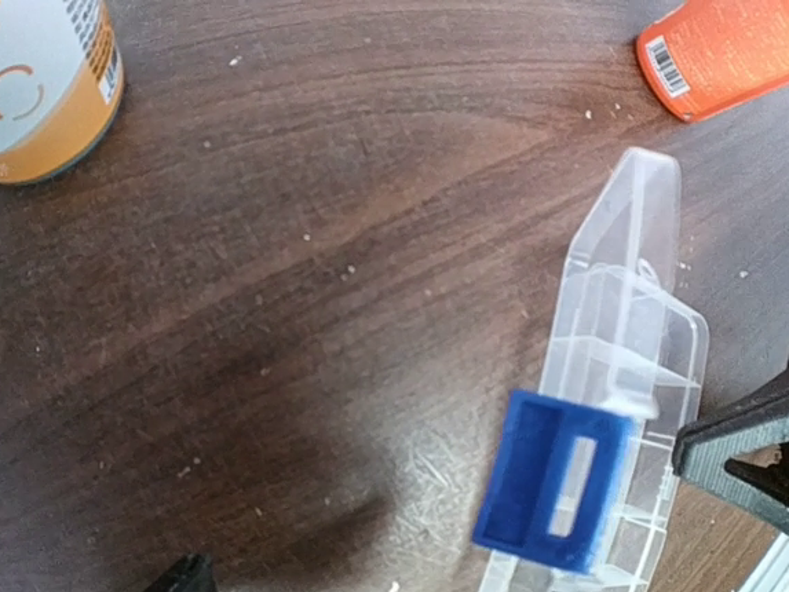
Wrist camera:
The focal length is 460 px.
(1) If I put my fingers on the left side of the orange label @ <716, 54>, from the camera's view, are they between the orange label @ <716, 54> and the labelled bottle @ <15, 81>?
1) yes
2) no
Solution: 1) yes
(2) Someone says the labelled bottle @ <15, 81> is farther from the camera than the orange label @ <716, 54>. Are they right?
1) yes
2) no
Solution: 2) no
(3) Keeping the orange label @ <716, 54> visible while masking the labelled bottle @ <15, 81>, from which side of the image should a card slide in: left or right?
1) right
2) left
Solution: 2) left
